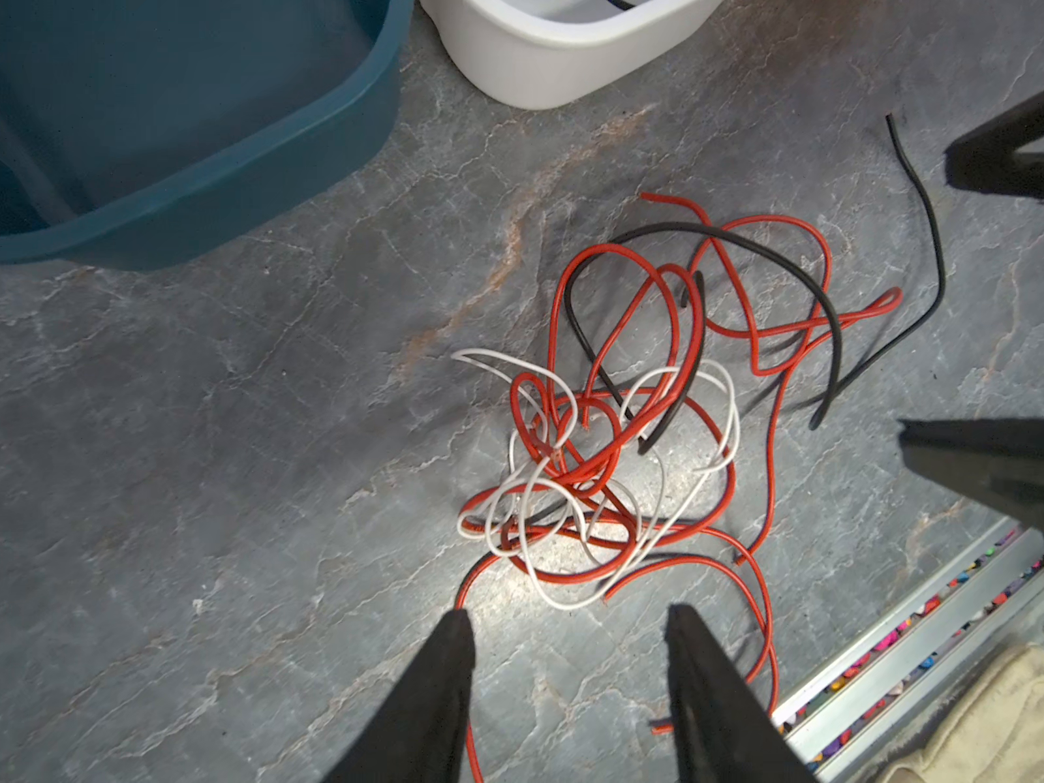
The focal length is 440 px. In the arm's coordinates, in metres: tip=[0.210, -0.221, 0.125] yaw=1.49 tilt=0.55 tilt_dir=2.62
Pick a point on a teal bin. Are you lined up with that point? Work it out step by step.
Teal bin: at (199, 177)
Where the gripper would land: (499, 514)
Offset right in the picture ≈ -0.088 m
Offset up in the picture ≈ 0.105 m
Picture right, in the arm's axes = (cos(yaw), sin(yaw)) = (cos(1.49), sin(1.49)) = (0.081, 0.997)
Picture up, in the arm's axes = (-sin(yaw), cos(yaw)) = (-0.997, 0.081)
Move = offset right × picture right + offset up × picture up = -0.088 × (0.081, 0.997) + 0.105 × (-0.997, 0.081) = (-0.112, -0.079) m
Target = tip + move = (0.210, -0.221) + (-0.112, -0.079) = (0.098, -0.300) m
Length of the move = √((-0.112)² + (-0.079)²) = 0.137 m
Lined up (within 0.02 m)? 0.137 ≥ 0.02, so no
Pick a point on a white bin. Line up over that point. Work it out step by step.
White bin: at (538, 61)
Where the gripper would land: (499, 514)
Offset right in the picture ≈ 0.009 m
Offset up in the picture ≈ 0.161 m
Picture right, in the arm's axes = (cos(yaw), sin(yaw)) = (cos(1.49), sin(1.49)) = (0.081, 0.997)
Picture up, in the arm's axes = (-sin(yaw), cos(yaw)) = (-0.997, 0.081)
Move = offset right × picture right + offset up × picture up = 0.009 × (0.081, 0.997) + 0.161 × (-0.997, 0.081) = (-0.160, 0.022) m
Target = tip + move = (0.210, -0.221) + (-0.160, 0.022) = (0.050, -0.199) m
Length of the move = √((-0.160)² + 0.022²) = 0.162 m
Lined up to begin with (within 0.02 m)? 0.162 ≥ 0.02, so no
